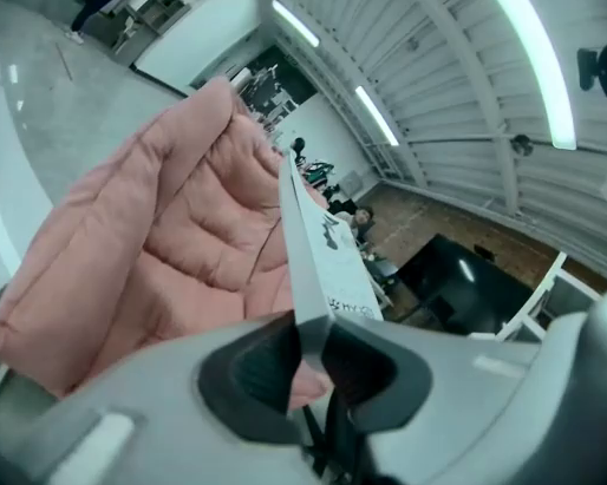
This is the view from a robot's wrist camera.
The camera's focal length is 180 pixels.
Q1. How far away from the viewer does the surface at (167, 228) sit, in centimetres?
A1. 39.3 centimetres.

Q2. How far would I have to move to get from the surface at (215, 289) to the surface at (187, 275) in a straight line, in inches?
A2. 3.9 inches.

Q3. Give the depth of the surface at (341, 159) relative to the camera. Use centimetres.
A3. 412.6 centimetres.

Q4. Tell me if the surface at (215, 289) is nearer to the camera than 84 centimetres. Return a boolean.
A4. True

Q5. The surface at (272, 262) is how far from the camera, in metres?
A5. 0.612 metres.

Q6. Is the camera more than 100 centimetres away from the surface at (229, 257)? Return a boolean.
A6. False

